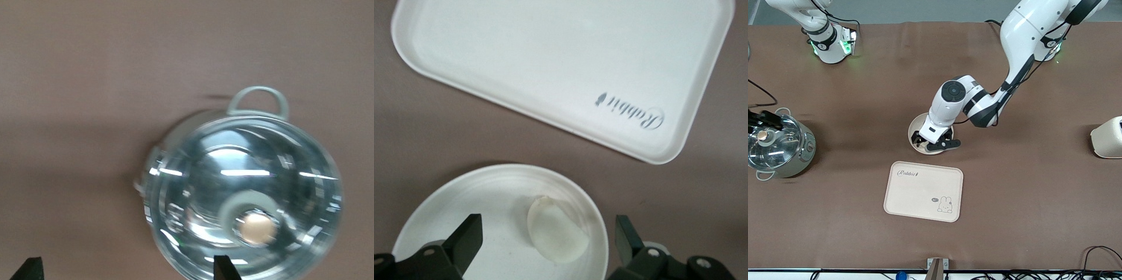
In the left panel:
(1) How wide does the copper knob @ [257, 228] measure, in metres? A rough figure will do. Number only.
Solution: 0.04
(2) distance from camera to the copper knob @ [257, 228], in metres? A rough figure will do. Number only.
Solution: 0.32
